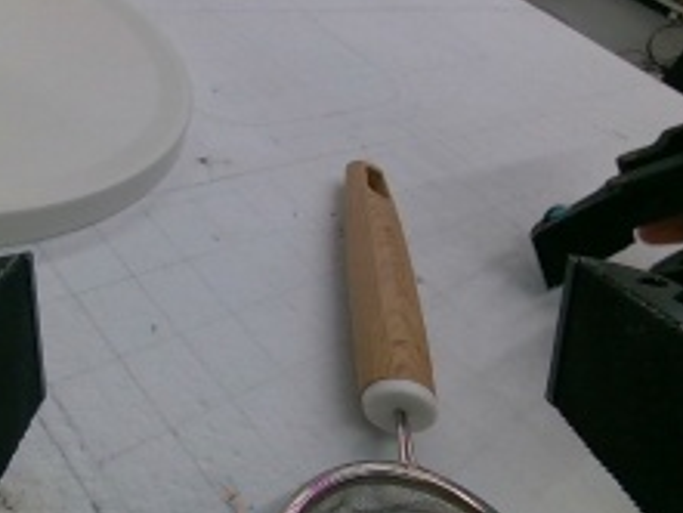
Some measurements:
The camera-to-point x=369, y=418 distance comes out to eighteen centimetres.
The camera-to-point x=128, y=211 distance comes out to twenty-one centimetres.
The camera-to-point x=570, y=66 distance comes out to fifty-five centimetres.
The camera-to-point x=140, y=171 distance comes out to twenty-one centimetres.
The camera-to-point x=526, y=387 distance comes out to twenty-three centimetres.
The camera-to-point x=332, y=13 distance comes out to forty-three centimetres.
